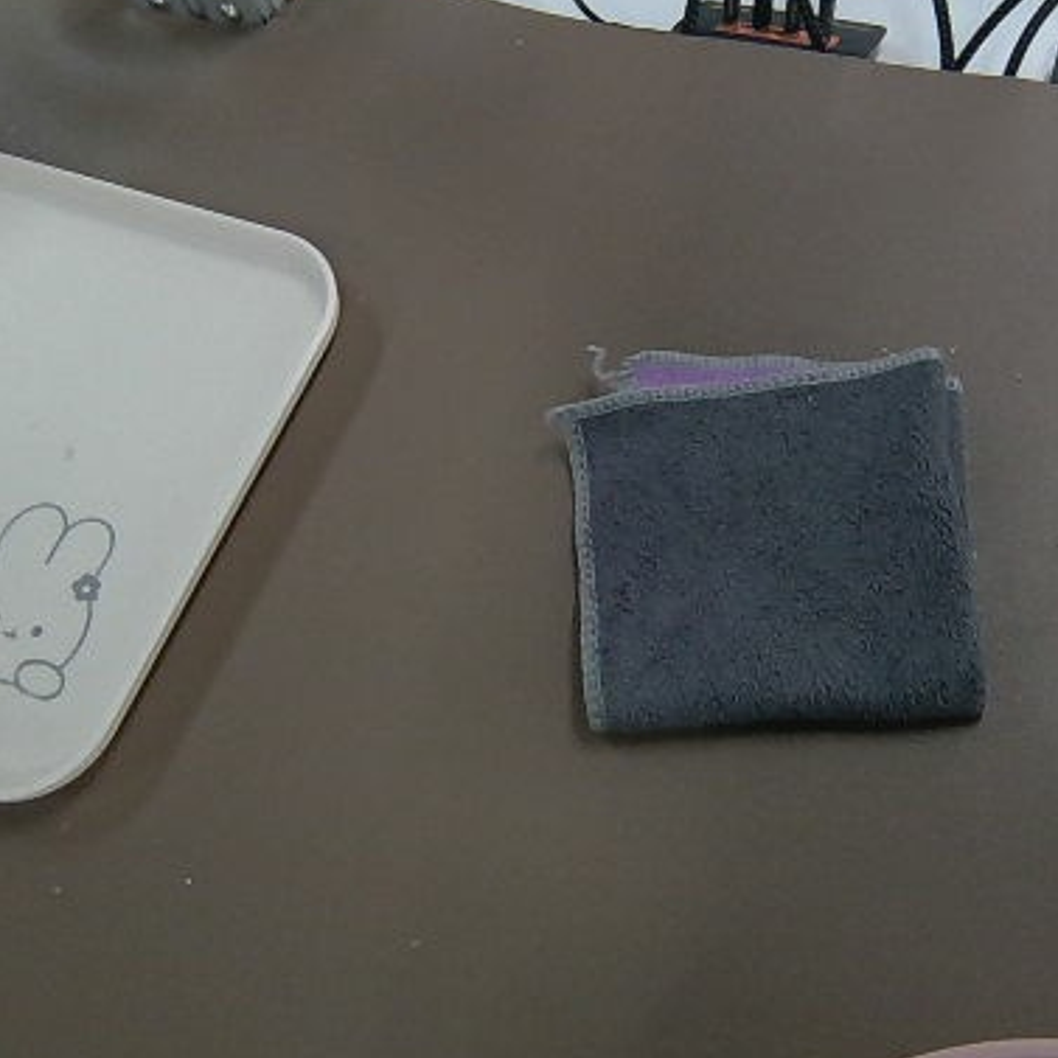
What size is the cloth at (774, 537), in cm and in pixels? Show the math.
Real size ≈ 12.4 cm
Endpoints: (575, 553), (967, 523)
Size in the image = √((967 − 575)² + (553 − 523)²) = 393 px
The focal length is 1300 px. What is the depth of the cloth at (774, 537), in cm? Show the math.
Distance from the camera = focal length × real size ÷ size in the image = 1300 × 12.4 ÷ 393 = 41.0 cm
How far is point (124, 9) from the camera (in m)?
0.545
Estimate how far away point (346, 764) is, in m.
0.407
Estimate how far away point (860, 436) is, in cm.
42.3
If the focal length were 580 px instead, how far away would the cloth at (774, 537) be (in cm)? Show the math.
Distance from the camera = focal length × real size ÷ size in the image = 580 × 12.4 ÷ 393 = 18.3 cm
